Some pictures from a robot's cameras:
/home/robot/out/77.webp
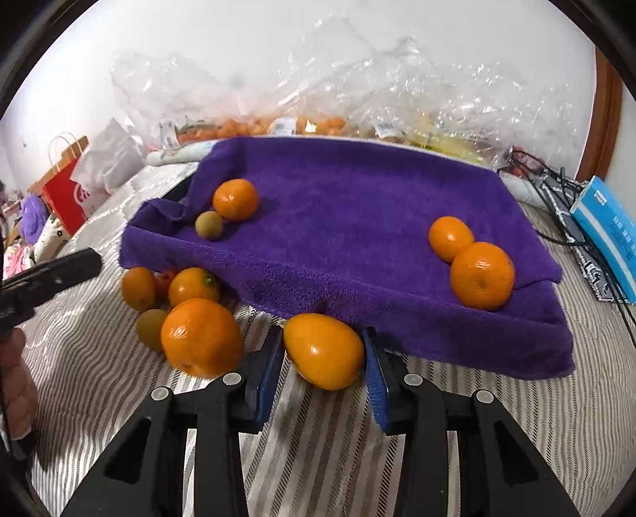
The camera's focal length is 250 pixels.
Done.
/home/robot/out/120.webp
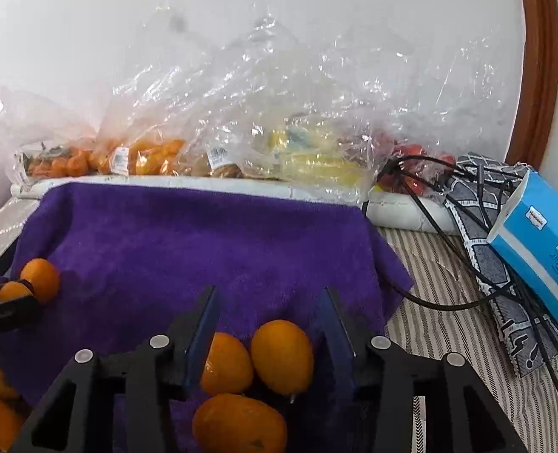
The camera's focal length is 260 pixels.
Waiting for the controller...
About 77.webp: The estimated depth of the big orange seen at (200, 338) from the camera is 4 inches.
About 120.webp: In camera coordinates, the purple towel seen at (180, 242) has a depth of 8 inches.
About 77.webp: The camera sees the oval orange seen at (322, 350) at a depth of 4 inches.
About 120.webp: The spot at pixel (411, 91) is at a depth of 11 inches.
